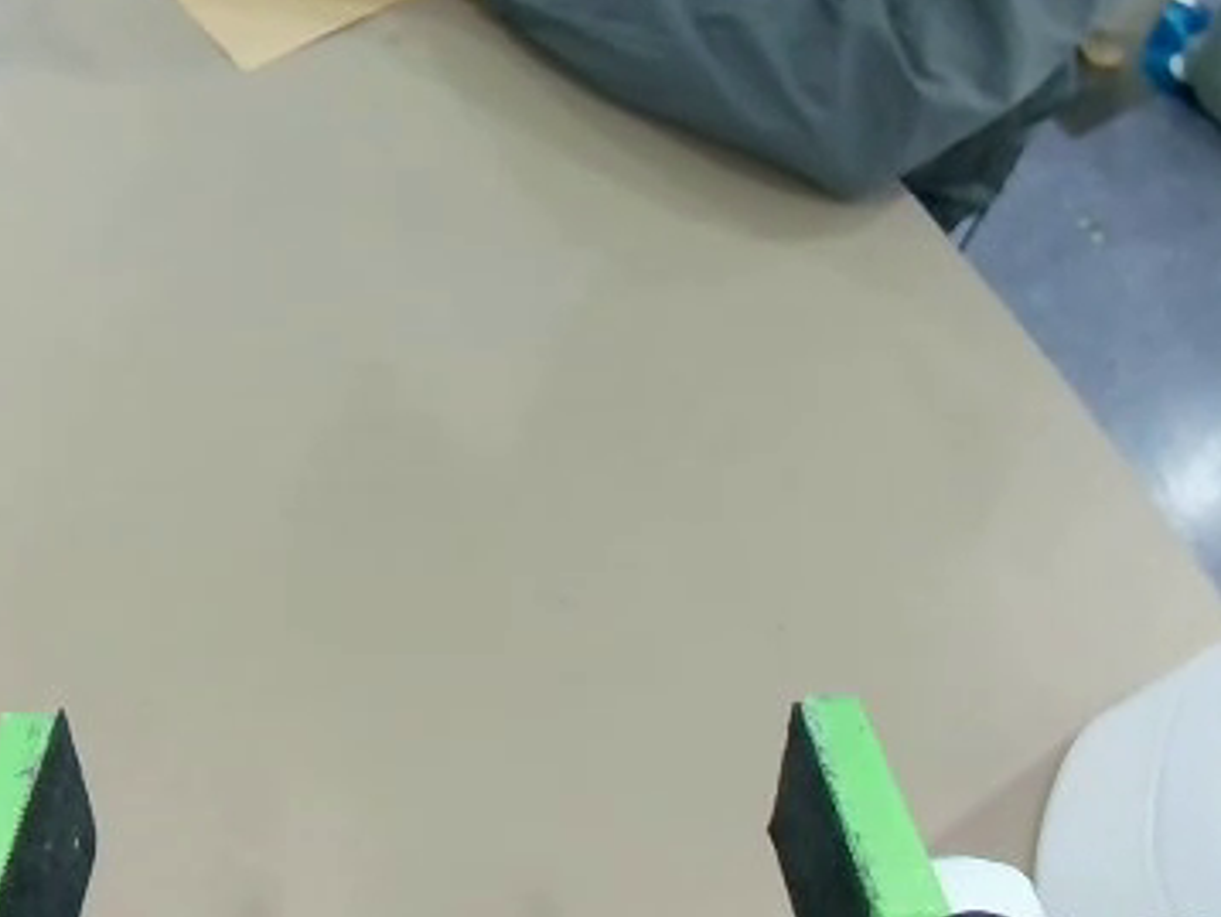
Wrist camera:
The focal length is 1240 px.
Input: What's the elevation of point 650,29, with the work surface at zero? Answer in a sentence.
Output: Point 650,29 is 5.7 centimeters above the work surface.
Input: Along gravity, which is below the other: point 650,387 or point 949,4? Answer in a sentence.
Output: Of point 650,387 and point 949,4, point 650,387 is lower.
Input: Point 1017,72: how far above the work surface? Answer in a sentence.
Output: Point 1017,72 is 8.9 centimeters above the work surface.
